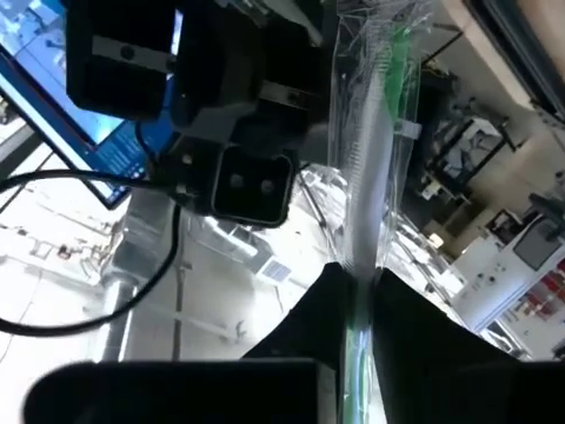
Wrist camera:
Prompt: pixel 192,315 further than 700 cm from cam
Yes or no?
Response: No.

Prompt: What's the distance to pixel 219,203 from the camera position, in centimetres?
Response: 22.7 cm.

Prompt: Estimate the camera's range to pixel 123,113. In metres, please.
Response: 0.188 m.

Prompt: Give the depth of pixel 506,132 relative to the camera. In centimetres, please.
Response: 388.0 cm.

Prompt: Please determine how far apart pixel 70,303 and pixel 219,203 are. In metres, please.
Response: 2.550 m.

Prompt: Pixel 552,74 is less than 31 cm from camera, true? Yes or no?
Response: No.

